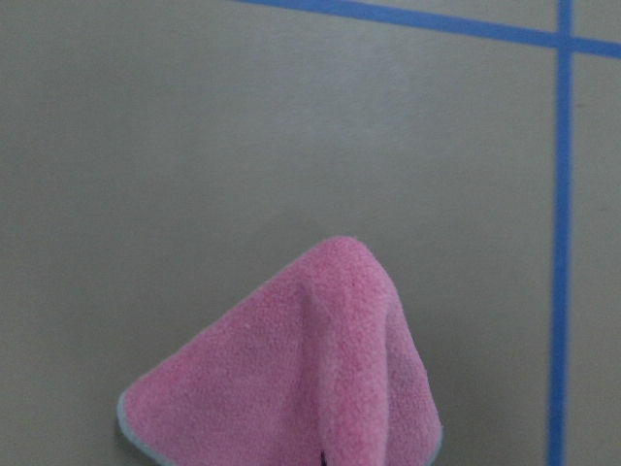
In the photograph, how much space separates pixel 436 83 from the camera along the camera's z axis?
267mm

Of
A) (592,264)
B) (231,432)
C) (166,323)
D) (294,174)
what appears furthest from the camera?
(592,264)

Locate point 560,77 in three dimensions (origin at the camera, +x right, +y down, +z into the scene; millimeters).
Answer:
(157, -97, 282)

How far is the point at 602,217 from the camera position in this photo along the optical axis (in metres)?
0.277

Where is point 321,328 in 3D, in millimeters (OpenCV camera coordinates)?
(4, 42, 192)

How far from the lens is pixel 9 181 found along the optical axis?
0.221m

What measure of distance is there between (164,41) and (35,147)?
8.7 cm

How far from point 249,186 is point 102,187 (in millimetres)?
75

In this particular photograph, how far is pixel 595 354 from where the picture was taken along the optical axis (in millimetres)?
267

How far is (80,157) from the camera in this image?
229mm

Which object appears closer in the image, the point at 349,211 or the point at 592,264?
the point at 349,211

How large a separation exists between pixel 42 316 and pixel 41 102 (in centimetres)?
10.8

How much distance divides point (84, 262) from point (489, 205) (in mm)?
224

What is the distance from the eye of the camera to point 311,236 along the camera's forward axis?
0.243 meters

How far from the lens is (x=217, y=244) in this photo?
236mm

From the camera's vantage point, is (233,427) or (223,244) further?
(223,244)

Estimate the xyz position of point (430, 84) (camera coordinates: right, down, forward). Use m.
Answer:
(0.070, -0.087, 0.266)

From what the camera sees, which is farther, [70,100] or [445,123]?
[445,123]

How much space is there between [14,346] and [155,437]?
0.083 metres

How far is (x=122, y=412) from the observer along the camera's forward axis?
0.662ft

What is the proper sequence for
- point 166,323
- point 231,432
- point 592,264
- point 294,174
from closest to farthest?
1. point 231,432
2. point 166,323
3. point 294,174
4. point 592,264

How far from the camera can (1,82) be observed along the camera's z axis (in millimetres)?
225

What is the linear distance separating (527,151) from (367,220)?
0.111 metres
